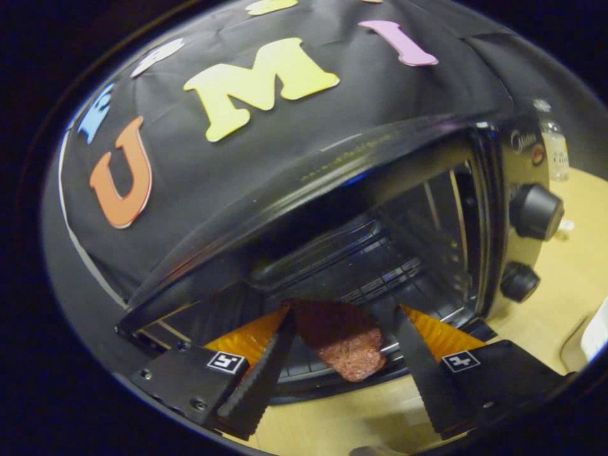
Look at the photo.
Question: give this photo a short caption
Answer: gripper at an open toaster oven

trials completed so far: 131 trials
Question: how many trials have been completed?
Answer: 131 trials have been completed so far.

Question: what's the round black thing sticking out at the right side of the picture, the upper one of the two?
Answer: a control knob

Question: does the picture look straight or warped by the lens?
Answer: warped, like a fisheye, with dark corners

Question: Between the surface at (462, 294) and the point at (442, 332), what's closest to the camera? Answer in a sentence.
Answer: Of the surface at (462, 294) and the point at (442, 332), the lower depth value goes to the point at (442, 332).

